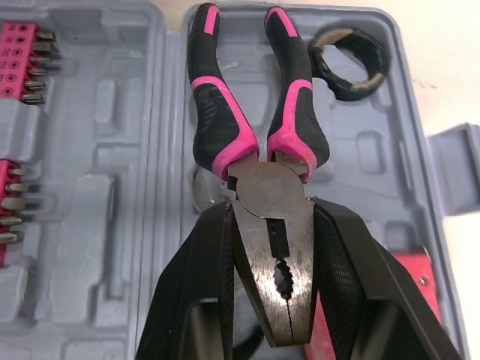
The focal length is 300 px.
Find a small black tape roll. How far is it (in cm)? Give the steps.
Pixel: (346, 64)
Endpoints: (319, 33), (377, 88)
Size in the image = √((377 - 319)² + (88 - 33)²) = 80 px
True size ≈ 4.5 cm
Distance = focal length × true size / size in the image = 300 × 4.5 / 80 = 16.9 cm
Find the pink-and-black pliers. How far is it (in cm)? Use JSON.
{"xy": [215, 120], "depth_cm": 10.5}
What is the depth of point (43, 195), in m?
0.136
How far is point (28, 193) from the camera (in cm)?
13.6
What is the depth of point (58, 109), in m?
0.149
